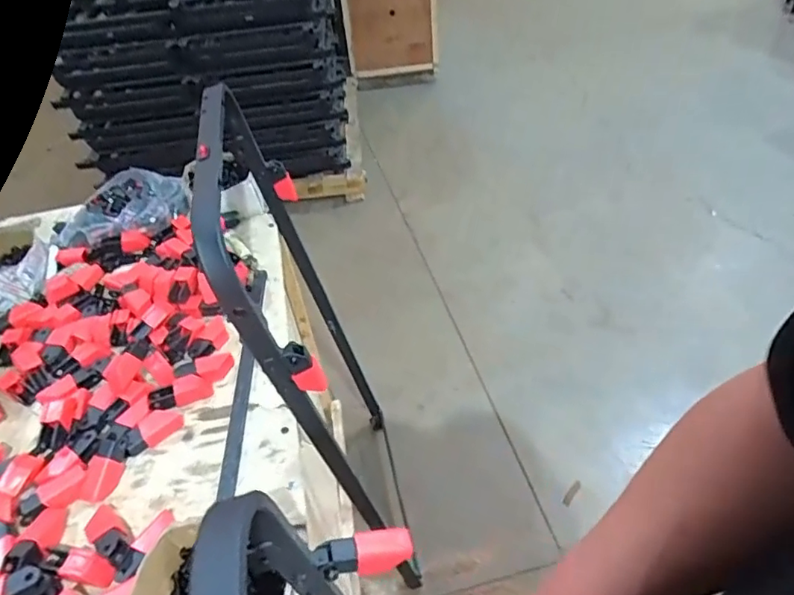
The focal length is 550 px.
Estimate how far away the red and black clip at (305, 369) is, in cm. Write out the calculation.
Endpoints: (291, 341), (316, 392)
Actual size ≈ 7.5 cm
Size in the image = √((316 - 291)² + (392 - 341)²) = 57 px
Depth = focal length · actual size / size in the image = 550 · 7.5 / 57 = 72.4 cm
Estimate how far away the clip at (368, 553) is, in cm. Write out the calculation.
Endpoints: (314, 563), (412, 544)
Actual size ≈ 9.1 cm
Size in the image = √((412 - 314)² + (563 - 544)²) = 100 px
Depth = focal length · actual size / size in the image = 550 · 9.1 / 100 = 50.0 cm
